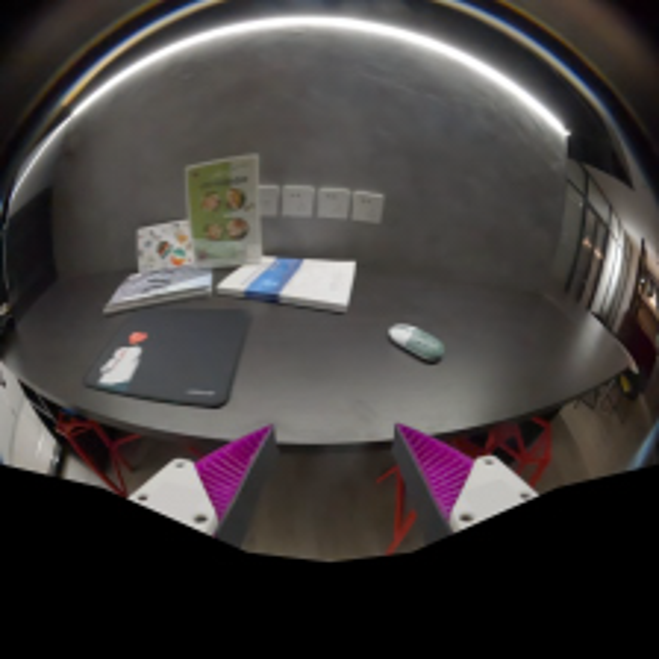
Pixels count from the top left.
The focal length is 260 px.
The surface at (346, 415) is 0.0 centimeters above the tabletop.
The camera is 26.7 centimeters above the tabletop.
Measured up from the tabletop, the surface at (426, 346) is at 2.0 centimeters.
